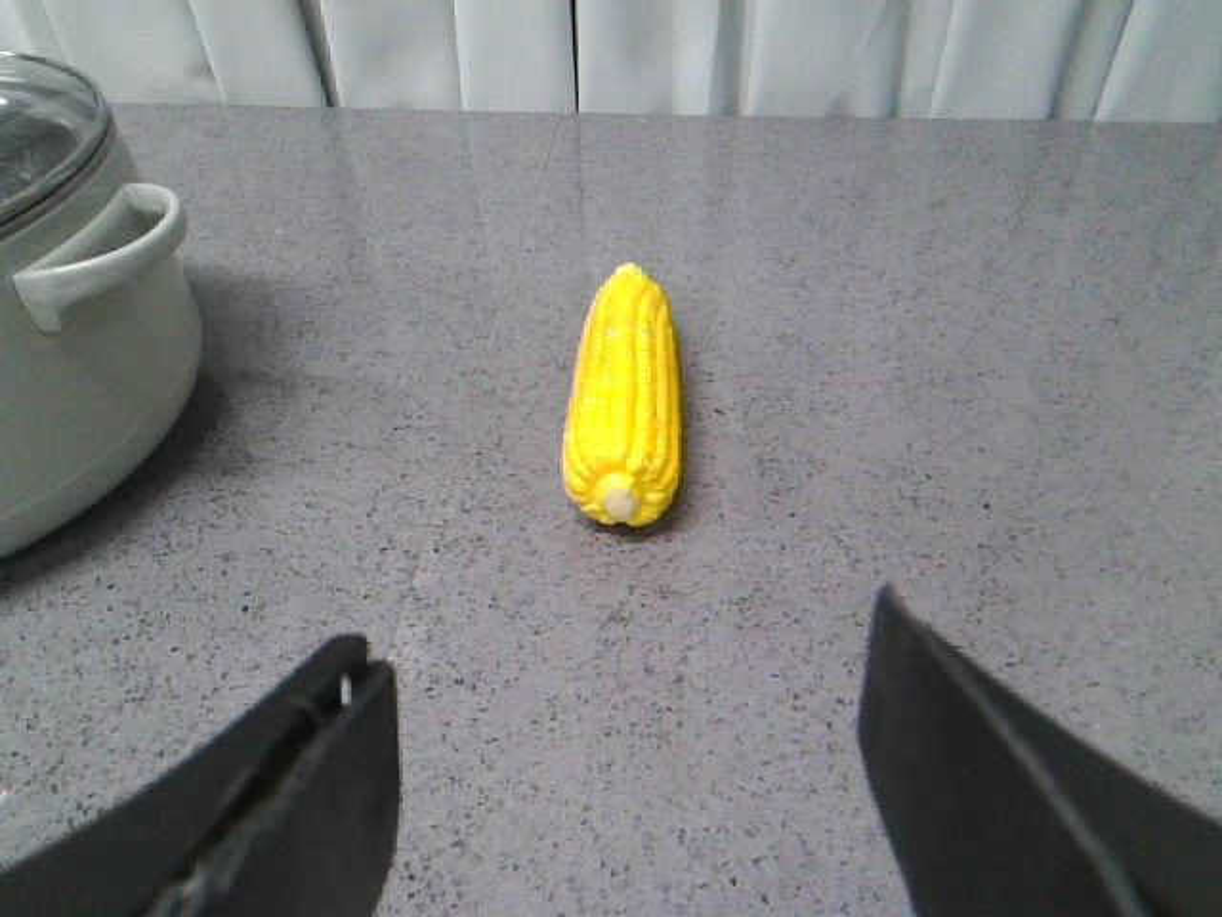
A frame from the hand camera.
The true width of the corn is 52 mm.
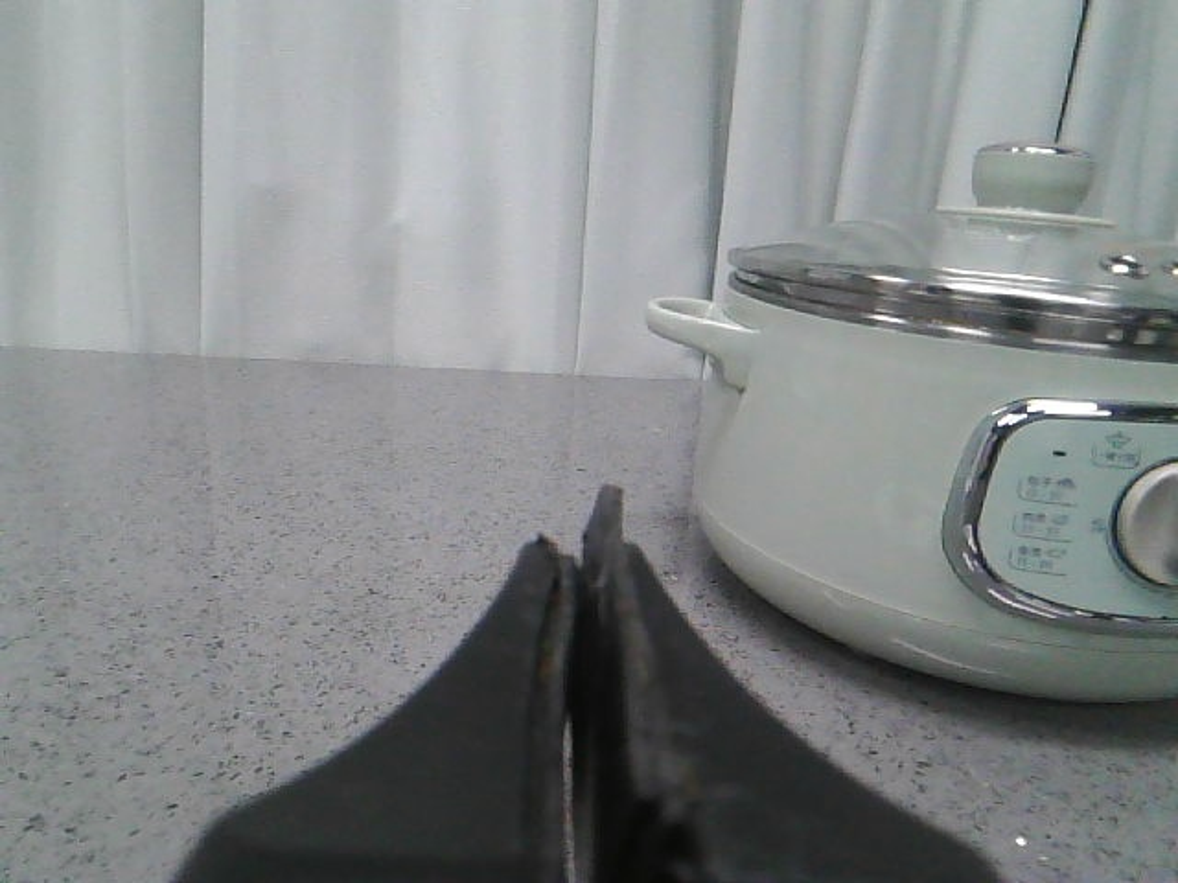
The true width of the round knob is 26 mm.
